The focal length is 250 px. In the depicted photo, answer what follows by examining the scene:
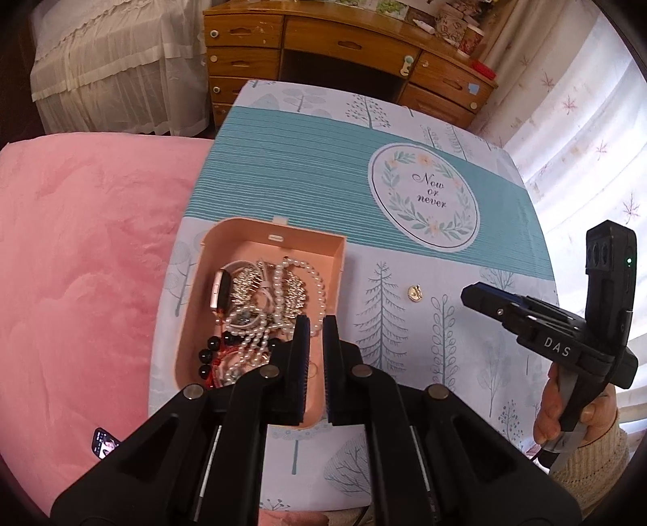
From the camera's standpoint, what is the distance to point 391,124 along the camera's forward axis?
41.2 centimetres

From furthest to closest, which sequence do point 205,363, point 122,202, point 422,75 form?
point 422,75 > point 122,202 > point 205,363

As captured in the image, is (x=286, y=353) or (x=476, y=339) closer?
(x=286, y=353)

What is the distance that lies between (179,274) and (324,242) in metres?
0.16

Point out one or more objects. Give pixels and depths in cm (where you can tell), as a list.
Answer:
- wooden desk [343,44]: 67.9 cm
- table [307,174]: 32.6 cm
- small gold earring [414,292]: 28.1 cm
- pearl necklace [279,299]
- pink open jewelry box [210,259]: 22.8 cm
- phone [103,443]

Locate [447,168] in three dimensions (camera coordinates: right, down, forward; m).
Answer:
(0.238, -0.156, 0.391)

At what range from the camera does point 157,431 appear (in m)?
0.04

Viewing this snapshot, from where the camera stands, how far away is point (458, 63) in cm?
61.8

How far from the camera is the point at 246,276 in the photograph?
244 mm

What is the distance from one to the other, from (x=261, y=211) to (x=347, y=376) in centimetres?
24.8

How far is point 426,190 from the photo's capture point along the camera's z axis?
1.164 ft

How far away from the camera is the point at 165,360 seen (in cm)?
20.7

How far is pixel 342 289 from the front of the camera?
27.0 cm

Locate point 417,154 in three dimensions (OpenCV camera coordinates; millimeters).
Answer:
(177, -176, 389)

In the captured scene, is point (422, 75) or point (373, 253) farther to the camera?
point (422, 75)

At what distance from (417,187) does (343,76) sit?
2.543 ft

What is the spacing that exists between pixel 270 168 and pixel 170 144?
35.3 cm

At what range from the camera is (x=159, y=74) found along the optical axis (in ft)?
2.32
